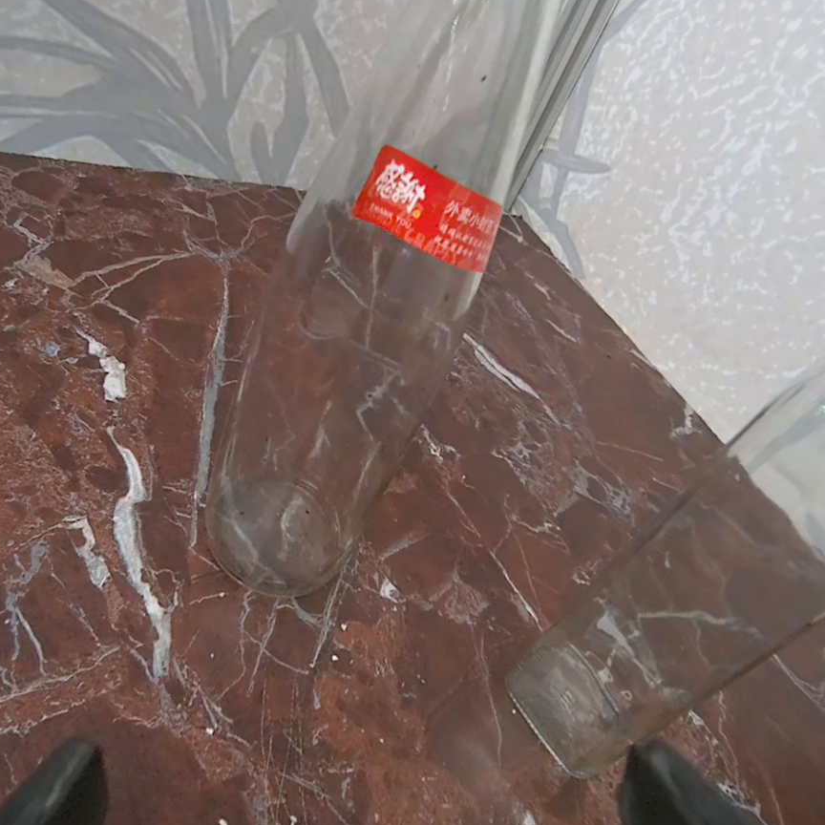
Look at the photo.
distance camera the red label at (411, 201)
approximately 17.5 centimeters
